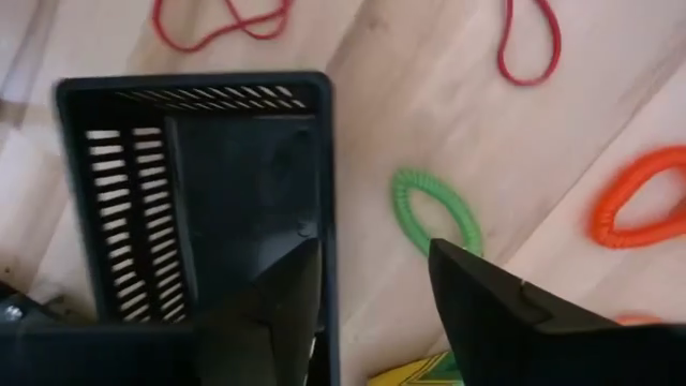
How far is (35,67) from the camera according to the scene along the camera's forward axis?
0.625 ft

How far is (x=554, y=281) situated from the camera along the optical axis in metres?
0.187

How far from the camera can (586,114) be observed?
16.6 centimetres

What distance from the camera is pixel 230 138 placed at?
7.37 inches

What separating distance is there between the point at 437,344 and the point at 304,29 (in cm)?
18.8

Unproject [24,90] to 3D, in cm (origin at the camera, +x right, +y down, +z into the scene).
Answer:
(-18.2, -6.0, 19.5)

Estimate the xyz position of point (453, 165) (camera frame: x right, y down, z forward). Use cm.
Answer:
(5.6, -1.6, 17.9)

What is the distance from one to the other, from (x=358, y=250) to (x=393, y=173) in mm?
48

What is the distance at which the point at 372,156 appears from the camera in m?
0.182

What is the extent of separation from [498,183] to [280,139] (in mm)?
116

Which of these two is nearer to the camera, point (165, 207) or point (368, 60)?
point (368, 60)

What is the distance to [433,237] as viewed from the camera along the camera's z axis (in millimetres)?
189

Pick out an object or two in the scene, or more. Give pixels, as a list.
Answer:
- green band (433, 210)

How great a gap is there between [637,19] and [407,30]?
4.00 inches

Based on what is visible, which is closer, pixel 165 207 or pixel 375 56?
pixel 375 56

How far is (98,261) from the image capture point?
153 millimetres

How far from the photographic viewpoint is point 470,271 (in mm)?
79
